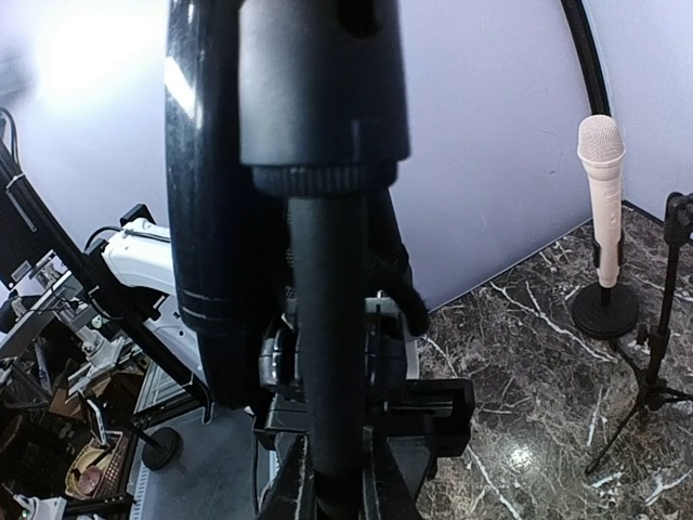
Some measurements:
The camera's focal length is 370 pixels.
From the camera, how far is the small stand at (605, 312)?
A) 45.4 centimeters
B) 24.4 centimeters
A
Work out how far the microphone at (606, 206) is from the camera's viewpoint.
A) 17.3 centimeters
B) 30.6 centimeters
B
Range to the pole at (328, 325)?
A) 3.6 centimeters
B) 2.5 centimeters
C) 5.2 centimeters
C
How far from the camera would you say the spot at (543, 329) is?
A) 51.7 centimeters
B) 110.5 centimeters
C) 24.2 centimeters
A
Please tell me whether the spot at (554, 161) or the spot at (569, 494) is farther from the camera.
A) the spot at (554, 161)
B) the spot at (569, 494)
A
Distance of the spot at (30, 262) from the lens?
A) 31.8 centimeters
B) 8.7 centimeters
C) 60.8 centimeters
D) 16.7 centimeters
C
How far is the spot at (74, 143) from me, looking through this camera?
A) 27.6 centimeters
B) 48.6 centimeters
B
